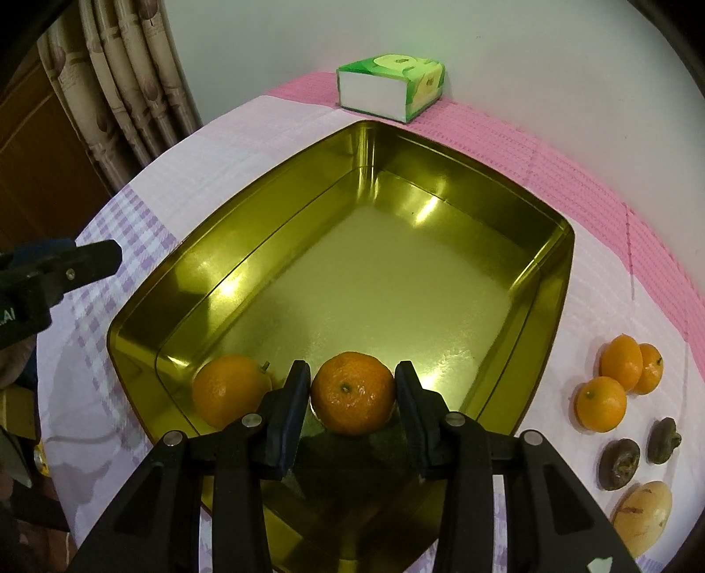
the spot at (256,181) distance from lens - 14.4cm
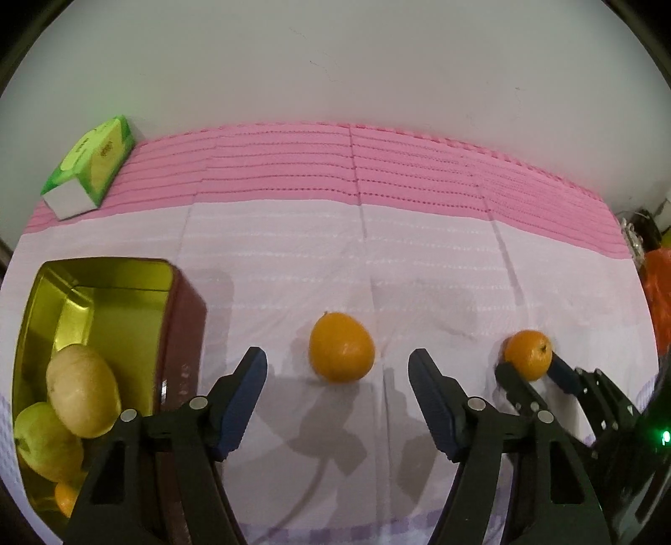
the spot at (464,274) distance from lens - 19.7cm
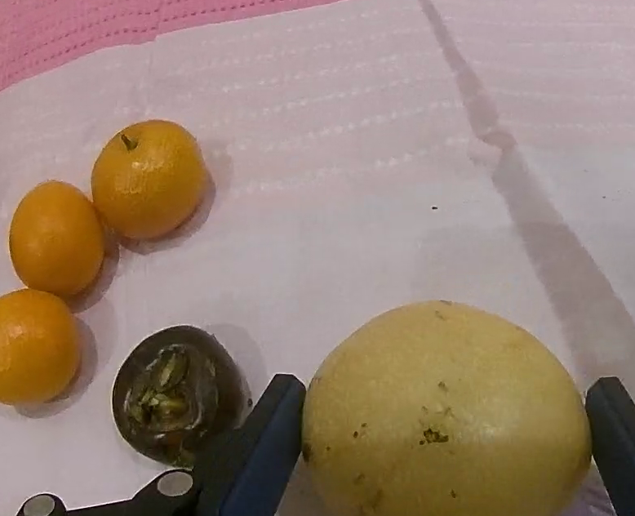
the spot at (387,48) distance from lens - 21.5cm
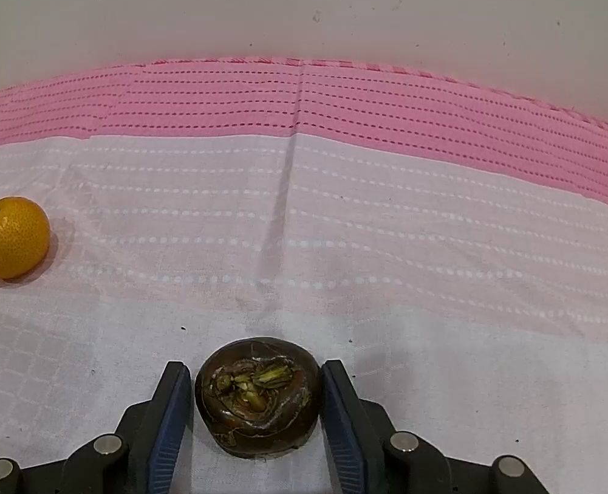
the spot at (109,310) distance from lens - 13.5cm
